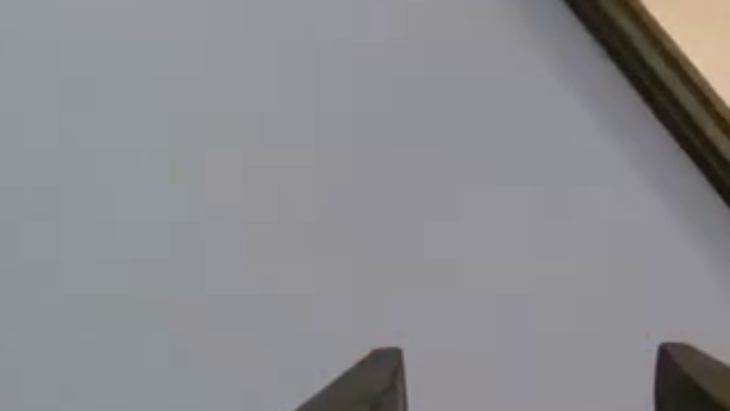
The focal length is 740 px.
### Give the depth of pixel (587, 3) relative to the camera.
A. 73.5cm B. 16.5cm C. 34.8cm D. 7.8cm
C. 34.8cm

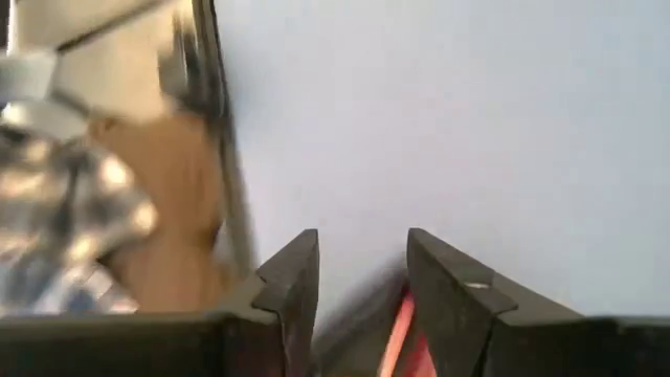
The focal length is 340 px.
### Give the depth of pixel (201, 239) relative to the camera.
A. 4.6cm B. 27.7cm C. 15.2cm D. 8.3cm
B. 27.7cm

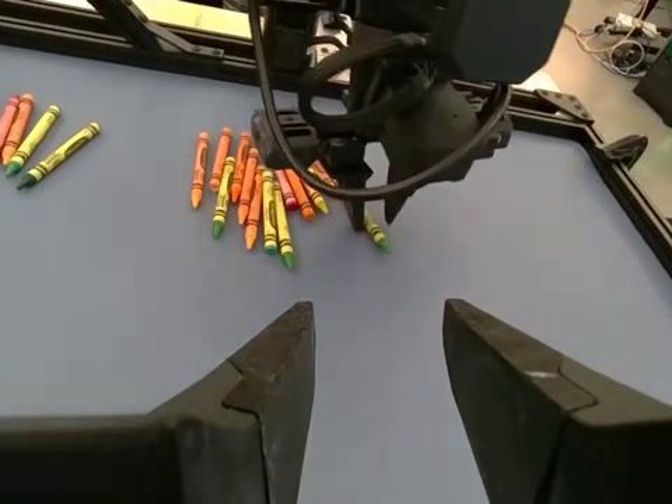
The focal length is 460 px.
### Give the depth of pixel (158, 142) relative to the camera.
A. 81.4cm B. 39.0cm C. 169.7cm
B. 39.0cm

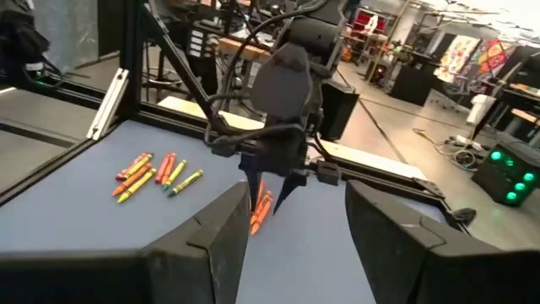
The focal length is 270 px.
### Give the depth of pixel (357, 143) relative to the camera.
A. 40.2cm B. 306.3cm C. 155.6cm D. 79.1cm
B. 306.3cm

